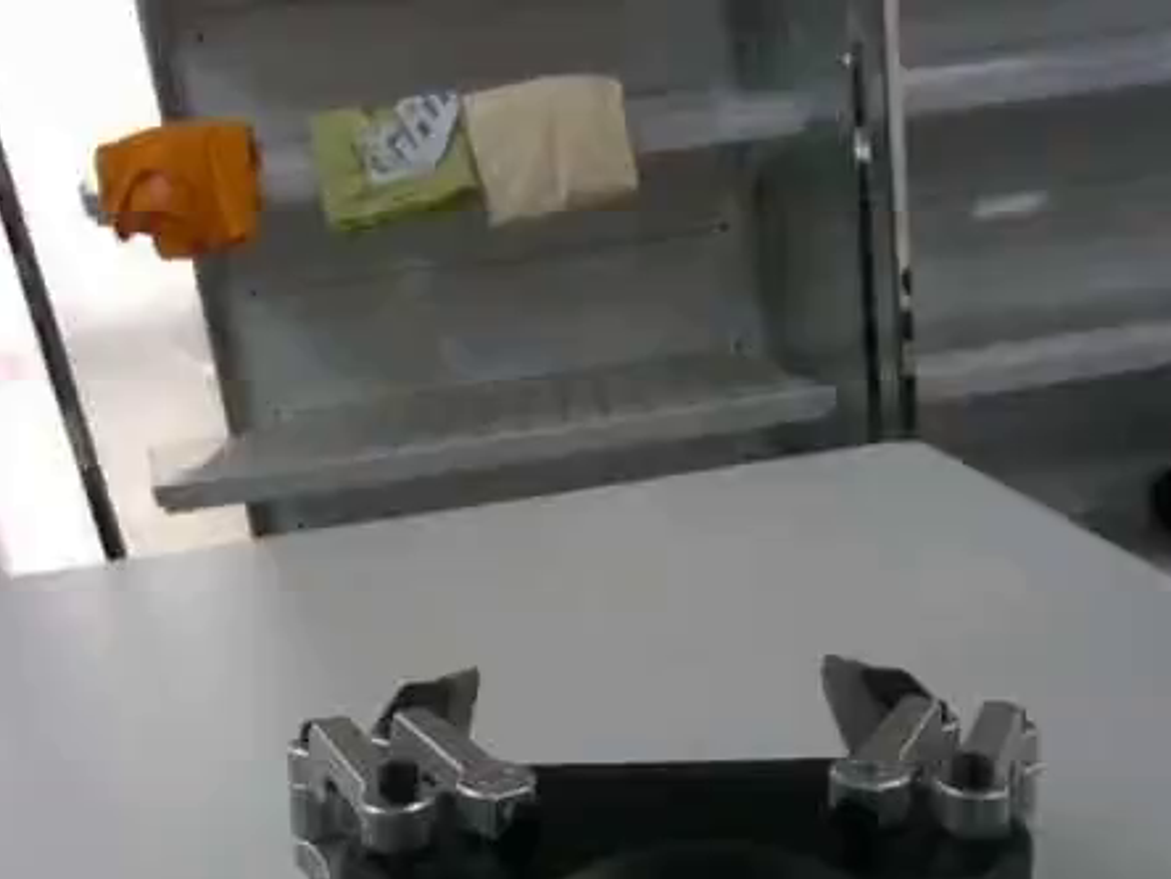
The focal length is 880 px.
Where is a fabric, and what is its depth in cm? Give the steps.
Position in the image: (547, 125)
Edges: (474, 162), (627, 129)
Size in pixels = √((627 - 474)² + (162 - 129)²) = 157 px
Actual size ≈ 18.9 cm
Distance = focal length · actual size / size in pixels = 880 · 18.9 / 157 = 105.9 cm
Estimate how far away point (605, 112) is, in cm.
105.9
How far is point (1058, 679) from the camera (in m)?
0.312
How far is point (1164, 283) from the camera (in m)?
1.550
